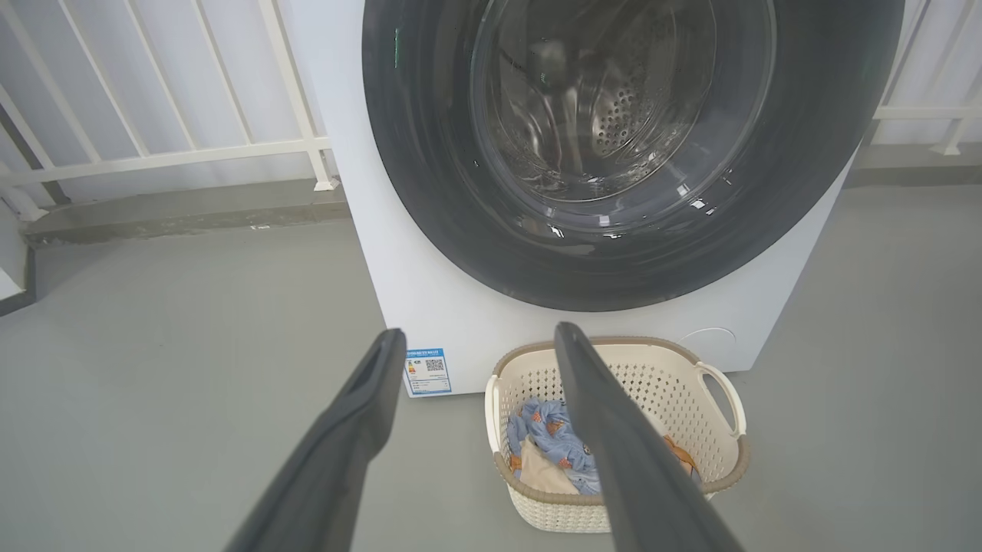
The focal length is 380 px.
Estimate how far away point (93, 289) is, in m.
0.983
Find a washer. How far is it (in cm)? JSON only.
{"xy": [594, 146], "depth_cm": 44.5}
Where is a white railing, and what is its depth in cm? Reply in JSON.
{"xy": [308, 144], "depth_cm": 114.6}
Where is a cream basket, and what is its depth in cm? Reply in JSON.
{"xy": [660, 370], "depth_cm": 54.3}
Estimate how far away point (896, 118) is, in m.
1.212
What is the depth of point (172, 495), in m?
0.525
